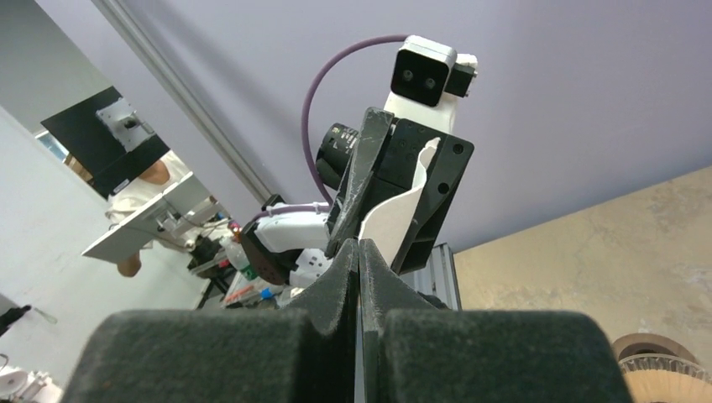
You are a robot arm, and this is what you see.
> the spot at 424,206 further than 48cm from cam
No.
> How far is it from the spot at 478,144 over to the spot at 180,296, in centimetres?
284.0
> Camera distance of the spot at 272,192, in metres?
0.835
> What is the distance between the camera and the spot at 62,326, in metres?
2.074
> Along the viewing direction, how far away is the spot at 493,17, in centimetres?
59.0
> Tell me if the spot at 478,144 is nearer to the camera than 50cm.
No.
